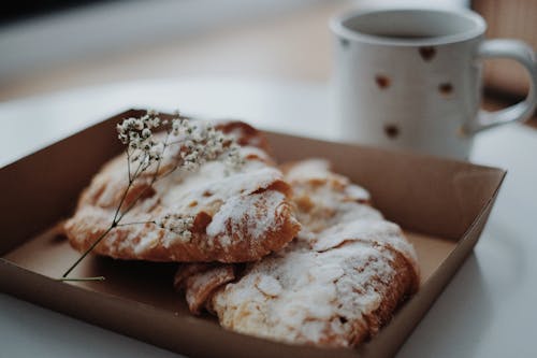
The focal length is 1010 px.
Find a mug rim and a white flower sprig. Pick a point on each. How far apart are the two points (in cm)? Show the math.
Mug rim: at (407, 42), depth ≈ 58.9 cm
White flower sprig: at (151, 158), depth ≈ 49.6 cm
Difference across the image ≈ 15.5 cm
Depth difference = 58.9 − 49.6 = 9.3 cm
Distance = √(difference across the image² + depth difference²) = √(15.5² + 9.3²) = 18.1 cm
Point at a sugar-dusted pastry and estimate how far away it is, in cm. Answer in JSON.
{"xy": [315, 270], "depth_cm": 46.4}
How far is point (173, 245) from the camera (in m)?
0.48
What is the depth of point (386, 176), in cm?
57.9
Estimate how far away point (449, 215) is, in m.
0.56
